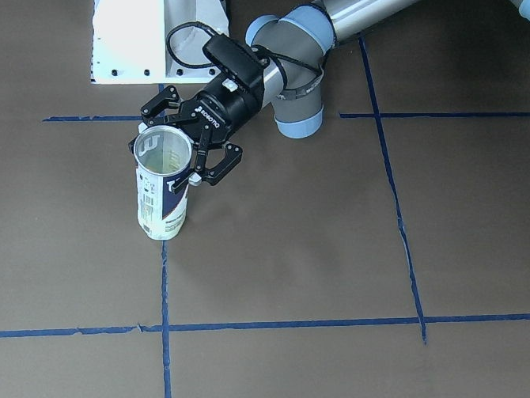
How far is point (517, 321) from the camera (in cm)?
86.6
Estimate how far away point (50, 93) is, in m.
1.008
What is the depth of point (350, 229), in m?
0.919
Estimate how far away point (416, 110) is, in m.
1.024
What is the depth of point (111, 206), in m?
0.914
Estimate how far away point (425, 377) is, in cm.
81.8
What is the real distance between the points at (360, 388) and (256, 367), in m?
0.156
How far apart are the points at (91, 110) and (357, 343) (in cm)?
62.2
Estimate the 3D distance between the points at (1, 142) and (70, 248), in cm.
24.7
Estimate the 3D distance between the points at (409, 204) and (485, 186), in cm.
14.7
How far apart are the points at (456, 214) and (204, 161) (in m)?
0.487
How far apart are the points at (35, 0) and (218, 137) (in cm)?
62.5
